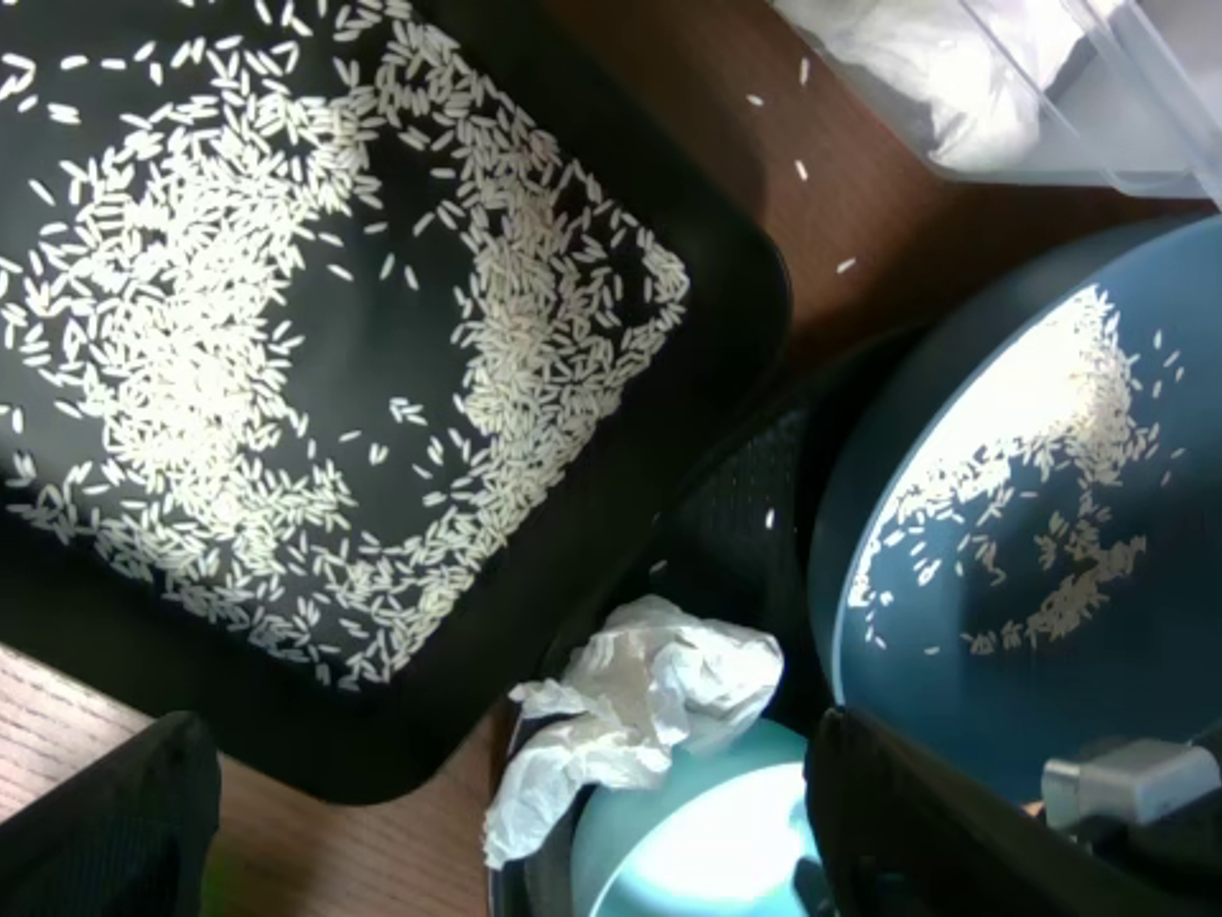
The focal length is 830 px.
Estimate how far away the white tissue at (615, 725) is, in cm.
24.7
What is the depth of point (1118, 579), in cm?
30.4
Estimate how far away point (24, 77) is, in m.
0.186
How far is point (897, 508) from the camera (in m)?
0.265
